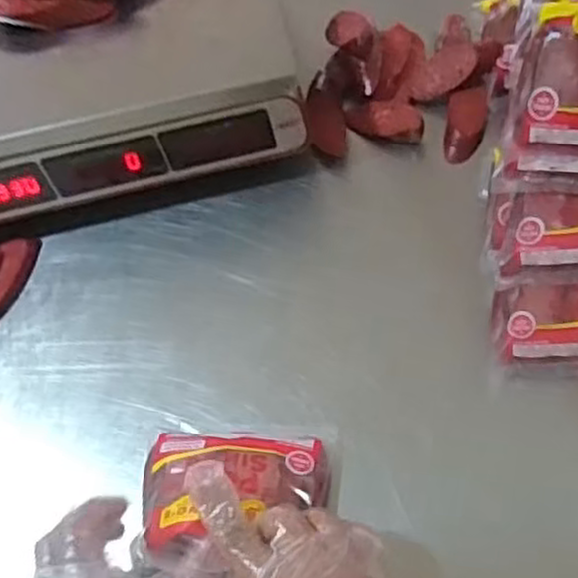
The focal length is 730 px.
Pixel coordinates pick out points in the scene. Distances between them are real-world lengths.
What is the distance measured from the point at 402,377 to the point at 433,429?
0.052 m

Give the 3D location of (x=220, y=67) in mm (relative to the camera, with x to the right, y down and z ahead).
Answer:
(-53, -189, 727)

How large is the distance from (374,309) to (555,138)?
0.201m

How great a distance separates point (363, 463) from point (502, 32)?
16.78 inches

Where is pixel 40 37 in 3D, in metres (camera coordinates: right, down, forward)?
(-0.193, -0.195, 0.695)

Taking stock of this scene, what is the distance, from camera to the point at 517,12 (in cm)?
69.5

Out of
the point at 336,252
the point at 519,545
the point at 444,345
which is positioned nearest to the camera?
the point at 519,545

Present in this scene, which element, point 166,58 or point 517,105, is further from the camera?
point 166,58

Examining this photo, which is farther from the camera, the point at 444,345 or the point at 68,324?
the point at 68,324

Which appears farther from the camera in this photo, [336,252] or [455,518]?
[336,252]

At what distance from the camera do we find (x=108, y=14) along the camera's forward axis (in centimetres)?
70.1

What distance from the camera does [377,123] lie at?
72.0cm

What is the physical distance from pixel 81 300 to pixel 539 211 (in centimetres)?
40.1

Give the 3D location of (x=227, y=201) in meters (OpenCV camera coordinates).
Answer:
(-0.051, -0.074, 0.730)

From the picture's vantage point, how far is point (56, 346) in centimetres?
67.5

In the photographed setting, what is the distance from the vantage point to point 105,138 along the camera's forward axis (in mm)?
678

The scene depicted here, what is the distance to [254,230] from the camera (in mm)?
706

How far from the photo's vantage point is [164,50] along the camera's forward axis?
0.725m

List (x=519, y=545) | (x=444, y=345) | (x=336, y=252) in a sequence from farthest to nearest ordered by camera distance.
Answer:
1. (x=336, y=252)
2. (x=444, y=345)
3. (x=519, y=545)

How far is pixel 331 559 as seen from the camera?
1.474 ft

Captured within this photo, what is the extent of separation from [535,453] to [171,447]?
0.286m

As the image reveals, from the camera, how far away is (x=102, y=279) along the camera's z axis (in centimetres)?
70.2

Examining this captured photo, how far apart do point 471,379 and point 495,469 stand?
0.264ft
